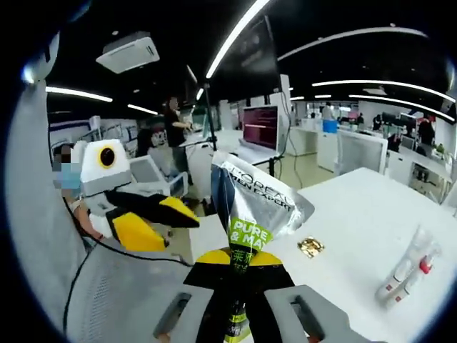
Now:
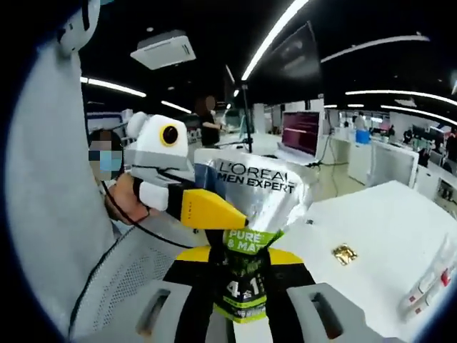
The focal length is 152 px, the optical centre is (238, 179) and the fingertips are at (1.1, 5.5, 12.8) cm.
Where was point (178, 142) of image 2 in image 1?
[116, 161]
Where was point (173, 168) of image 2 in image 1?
[120, 185]
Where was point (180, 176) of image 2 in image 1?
[130, 190]
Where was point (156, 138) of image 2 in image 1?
[95, 163]
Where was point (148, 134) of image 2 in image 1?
[88, 161]
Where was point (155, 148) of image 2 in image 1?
[96, 173]
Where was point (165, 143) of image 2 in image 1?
[104, 166]
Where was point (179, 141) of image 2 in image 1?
[117, 160]
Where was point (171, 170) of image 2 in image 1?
[120, 187]
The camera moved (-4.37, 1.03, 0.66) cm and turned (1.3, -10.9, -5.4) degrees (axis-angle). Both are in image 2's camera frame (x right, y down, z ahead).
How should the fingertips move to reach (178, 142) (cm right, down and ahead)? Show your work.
In image 1: (116, 161)
Lens distortion: too large to triangulate
Depth by eye ≈ 17.1 cm
Right of the camera ≈ -7.2 cm
Down from the camera ≈ -4.5 cm
Offset = (right, down, depth) − fingertips = (-7.2, -4.5, 17.1) − (1.1, 5.5, 12.8) = (-8.3, -10.0, 4.3) cm
Would closing now pinch that exact spot? no
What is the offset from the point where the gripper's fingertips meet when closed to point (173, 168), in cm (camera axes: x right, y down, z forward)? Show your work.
In image 1: (120, 185)
Lens distortion: too large to triangulate
Depth by eye ≈ 17.5 cm
Right of the camera ≈ -8.1 cm
Down from the camera ≈ -1.3 cm
Offset = (right, down, depth) − fingertips = (-8.1, -1.3, 17.5) − (1.1, 5.5, 12.8) = (-9.2, -6.8, 4.7) cm
Would closing now pinch that exact spot? no
